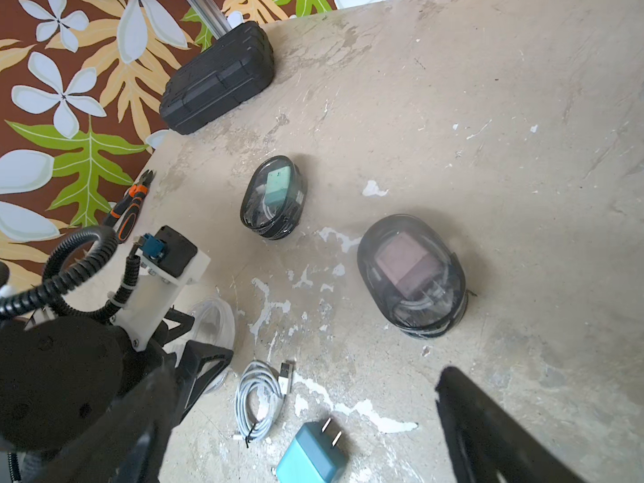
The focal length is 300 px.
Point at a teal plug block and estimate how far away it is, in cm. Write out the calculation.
Location: (280, 176)
Edge pixels: (274, 204), (280, 168)
Size in the image = √((280 - 274)² + (204 - 168)²) = 36 px
Actual size ≈ 4.5 cm
Distance = focal length × actual size / size in the image = 300 × 4.5 / 36 = 37.5 cm
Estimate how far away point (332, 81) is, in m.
0.484
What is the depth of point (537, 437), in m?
0.205
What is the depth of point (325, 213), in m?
0.377
